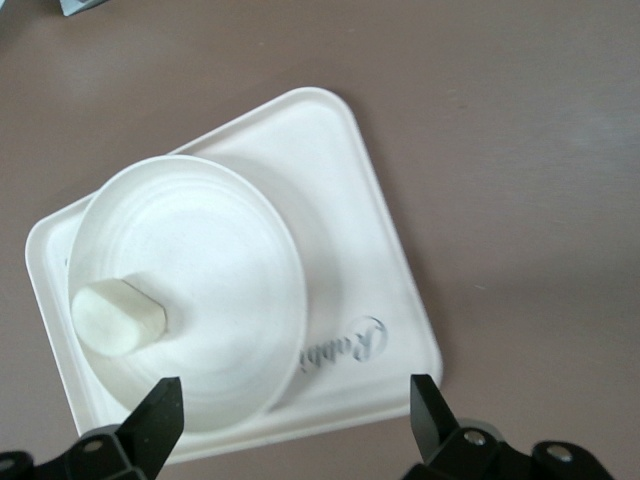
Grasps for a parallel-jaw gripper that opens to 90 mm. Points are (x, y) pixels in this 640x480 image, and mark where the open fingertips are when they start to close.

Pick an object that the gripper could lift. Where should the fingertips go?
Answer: [[118, 363], [162, 288]]

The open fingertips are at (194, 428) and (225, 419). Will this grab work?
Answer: No

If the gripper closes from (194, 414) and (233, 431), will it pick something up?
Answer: No

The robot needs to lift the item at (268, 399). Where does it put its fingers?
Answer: [[230, 395], [249, 434]]

